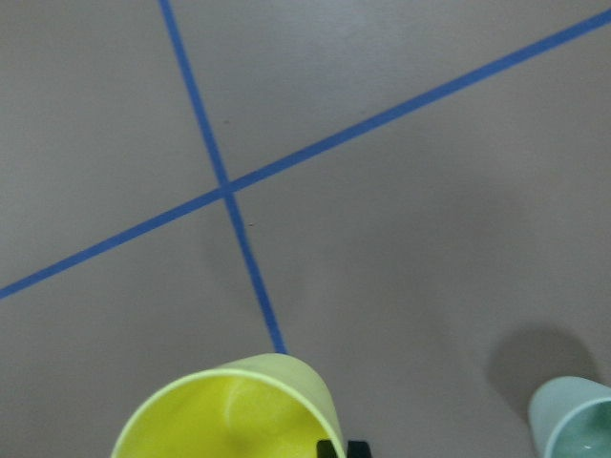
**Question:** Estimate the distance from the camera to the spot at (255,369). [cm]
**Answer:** 18.9 cm

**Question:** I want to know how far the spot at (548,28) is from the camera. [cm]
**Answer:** 33.7 cm

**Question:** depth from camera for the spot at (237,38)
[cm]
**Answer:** 39.5 cm

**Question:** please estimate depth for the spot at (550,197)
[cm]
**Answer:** 33.2 cm

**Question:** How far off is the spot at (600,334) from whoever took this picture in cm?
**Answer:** 31.9 cm

